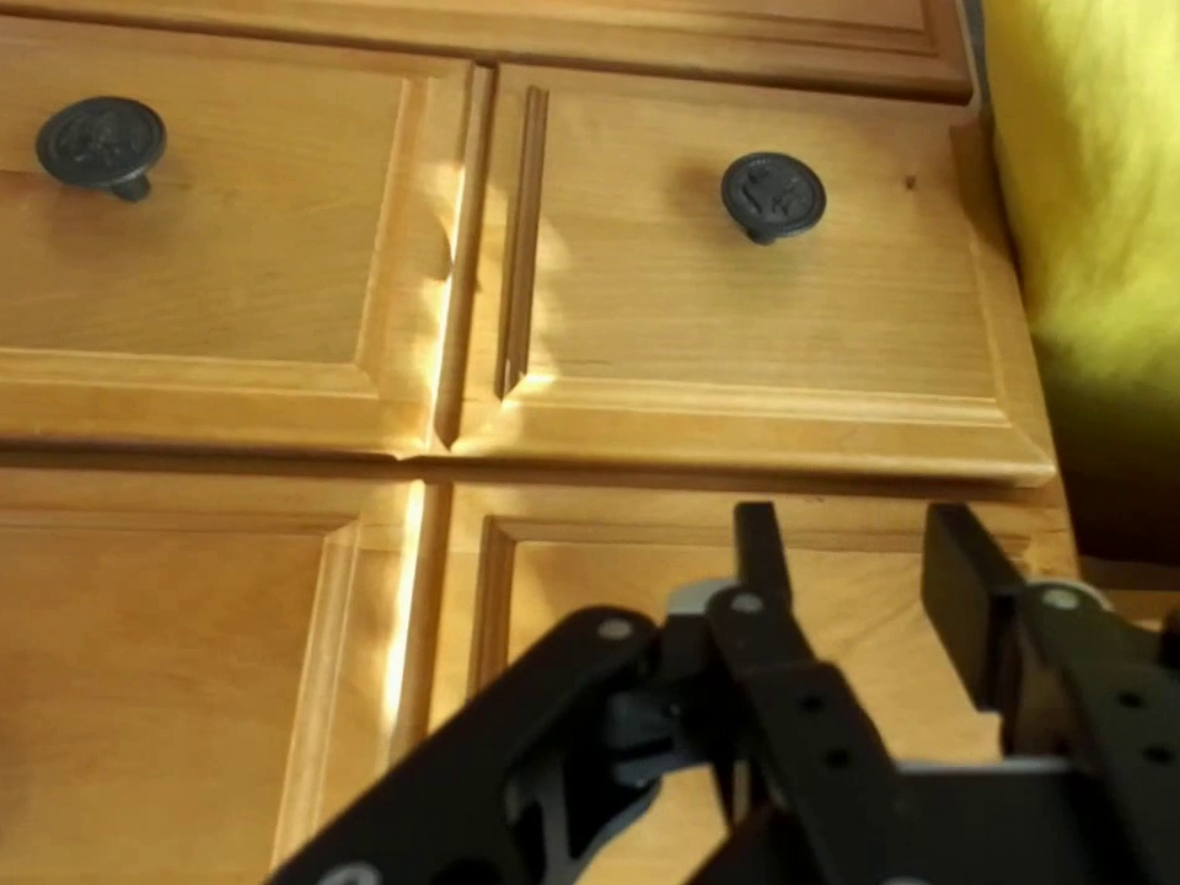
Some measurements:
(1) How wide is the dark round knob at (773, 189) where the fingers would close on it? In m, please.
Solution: It measures about 0.030 meters.
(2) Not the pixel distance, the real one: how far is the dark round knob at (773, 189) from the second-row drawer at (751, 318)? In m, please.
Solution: Close to 0.038 meters.
